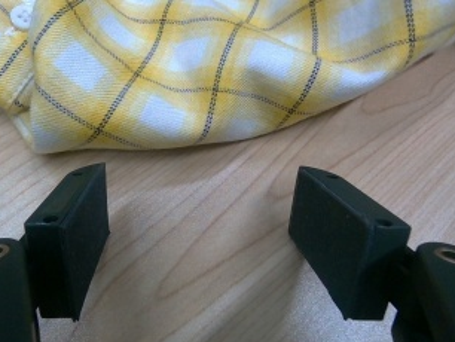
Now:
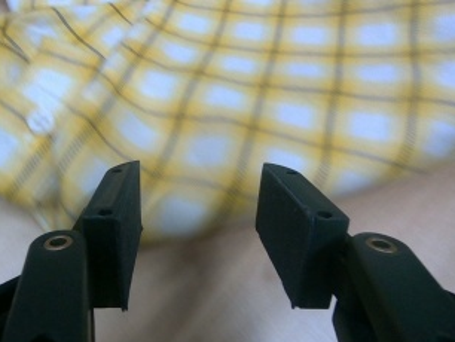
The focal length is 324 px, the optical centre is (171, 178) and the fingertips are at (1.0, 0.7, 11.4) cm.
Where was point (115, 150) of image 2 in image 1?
[97, 43]
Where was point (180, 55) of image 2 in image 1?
out of view
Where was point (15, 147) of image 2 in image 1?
out of view
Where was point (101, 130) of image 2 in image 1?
[81, 15]
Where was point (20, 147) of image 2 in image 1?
[1, 40]
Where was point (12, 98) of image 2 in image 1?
out of view
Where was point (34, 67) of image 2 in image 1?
out of view
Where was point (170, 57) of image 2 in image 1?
out of view
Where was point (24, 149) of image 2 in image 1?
[6, 43]
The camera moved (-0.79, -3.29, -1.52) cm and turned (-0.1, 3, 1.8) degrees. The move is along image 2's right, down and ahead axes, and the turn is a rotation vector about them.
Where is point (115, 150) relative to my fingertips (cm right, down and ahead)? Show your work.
Same point in image 1: (97, 43)
Lens distortion: small
With the camera's turn undone = (97, 43) rotated by (0.1, -3, -1.8) degrees = (75, 43)
Disparity in y = 43 - 150 = -107 px
Pixels from centre = 43 - 178 = -135 px
Depth = (focal length × move down - pixels from centre × move ahead) / disparity = (324 × (-3.29) - (-135) × (-1.52)) / (-107) = (-1065.96 - 205.2) / (-107) = -1271.16 / (-107) = 11.9 cm
Right of the camera = (x - centre x) × depth / focal length = (115 - 171) × 11.9 / 324 = -2.1 cm
Down from the camera = (y - centre y) × depth / focal length = (150 - 178) × 11.9 / 324 = -1.0 cm
Offset = (right, down, depth) - fingertips = (-2.1, -1.0, 11.9) - (1.0, 0.7, 11.4) = (-3.1, -1.7, 0.5) cm
If I closed now, would that point be between the fingertips? maybe
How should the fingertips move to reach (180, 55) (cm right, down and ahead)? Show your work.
Same point in image 1: out of view, so can't triangulate
Depth by eye ≈ 17.2 cm
Right of the camera = (x - centre x) × depth / focal length = (180 - 171) × 17.2 / 324 = 0.5 cm
Down from the camera = (y - centre y) × depth / focal length = (55 - 178) × 17.2 / 324 = -6.5 cm
Offset = (right, down, depth) - fingertips = (0.5, -6.5, 17.2) - (1.0, 0.7, 11.4) = (-0.5, -7.2, 5.8) cm
If I closed now, would that point be between the fingertips? no
